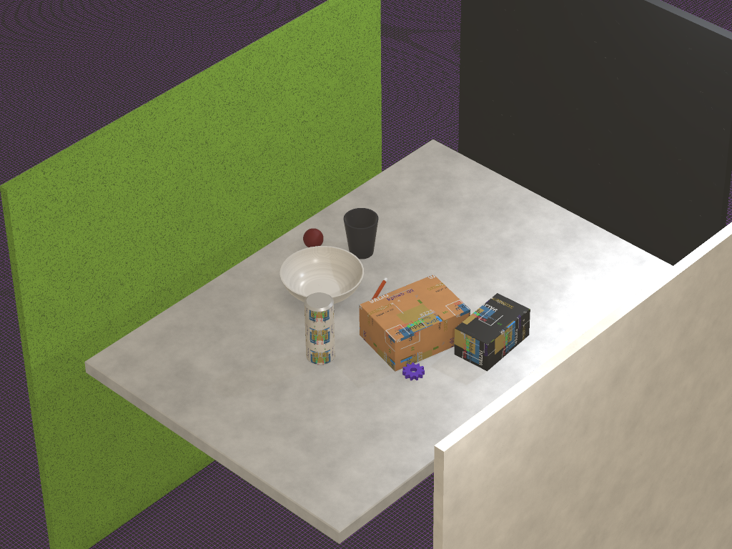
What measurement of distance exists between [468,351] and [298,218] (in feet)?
2.41

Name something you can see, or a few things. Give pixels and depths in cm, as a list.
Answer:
- gear (414, 374): 410.8 cm
- ball (313, 237): 438.5 cm

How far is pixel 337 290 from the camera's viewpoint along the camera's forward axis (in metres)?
4.30

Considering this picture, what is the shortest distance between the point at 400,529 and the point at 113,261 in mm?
869

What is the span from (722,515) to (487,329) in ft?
2.12

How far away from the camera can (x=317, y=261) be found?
4344 millimetres

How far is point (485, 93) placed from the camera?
465.4 centimetres

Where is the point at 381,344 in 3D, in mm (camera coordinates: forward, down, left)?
(4138, 127, -28)

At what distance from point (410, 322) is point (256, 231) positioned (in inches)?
24.90

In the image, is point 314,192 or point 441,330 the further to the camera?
point 314,192

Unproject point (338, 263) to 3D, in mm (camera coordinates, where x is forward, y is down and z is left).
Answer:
(4338, -21, 52)

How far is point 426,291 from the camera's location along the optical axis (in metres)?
4.19

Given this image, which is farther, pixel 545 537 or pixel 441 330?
pixel 441 330

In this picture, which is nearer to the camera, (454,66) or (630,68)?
(630,68)

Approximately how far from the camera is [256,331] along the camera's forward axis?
13.849 feet

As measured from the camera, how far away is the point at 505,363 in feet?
13.59

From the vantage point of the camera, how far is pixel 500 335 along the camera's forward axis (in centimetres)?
411.1

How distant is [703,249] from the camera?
384.2 cm
